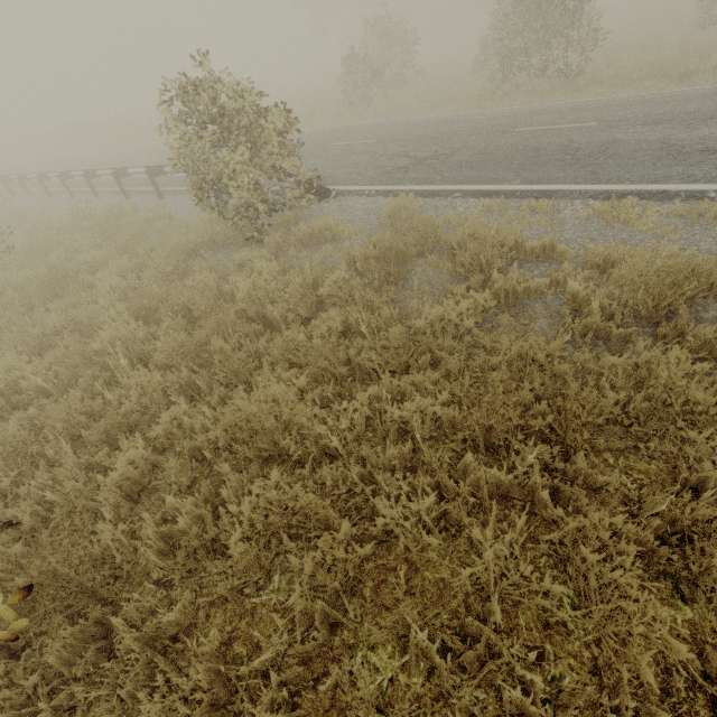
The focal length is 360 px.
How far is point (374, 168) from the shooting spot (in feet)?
29.2

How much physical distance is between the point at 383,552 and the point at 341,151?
438 inches

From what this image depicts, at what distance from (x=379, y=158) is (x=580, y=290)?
7.44 m

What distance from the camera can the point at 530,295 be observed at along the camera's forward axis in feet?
14.0

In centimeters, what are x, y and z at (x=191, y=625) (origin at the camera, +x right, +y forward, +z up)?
(-118, 253, -189)

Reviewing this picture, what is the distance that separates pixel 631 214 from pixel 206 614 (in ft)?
22.2

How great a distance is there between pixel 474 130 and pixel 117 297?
9605mm

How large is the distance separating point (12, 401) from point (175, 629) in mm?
3896

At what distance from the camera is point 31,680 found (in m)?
2.18

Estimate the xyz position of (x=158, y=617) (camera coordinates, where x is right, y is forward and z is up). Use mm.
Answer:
(-1393, 2498, -1807)

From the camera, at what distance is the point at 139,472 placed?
11.1 feet

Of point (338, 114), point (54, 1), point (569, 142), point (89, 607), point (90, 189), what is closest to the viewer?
point (89, 607)

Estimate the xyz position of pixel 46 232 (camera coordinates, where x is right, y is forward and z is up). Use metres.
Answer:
(-8.06, 9.27, 3.26)

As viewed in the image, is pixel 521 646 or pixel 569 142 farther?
pixel 569 142

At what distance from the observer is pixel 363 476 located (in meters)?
3.03

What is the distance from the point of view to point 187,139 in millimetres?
6148

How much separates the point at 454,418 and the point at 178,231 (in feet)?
27.6

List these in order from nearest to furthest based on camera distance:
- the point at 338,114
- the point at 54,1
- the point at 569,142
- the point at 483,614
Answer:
the point at 483,614 < the point at 569,142 < the point at 338,114 < the point at 54,1

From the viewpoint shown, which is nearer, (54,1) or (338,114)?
(338,114)

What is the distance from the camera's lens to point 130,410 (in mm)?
4152

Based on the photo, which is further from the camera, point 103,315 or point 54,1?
point 54,1

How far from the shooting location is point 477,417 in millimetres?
3053
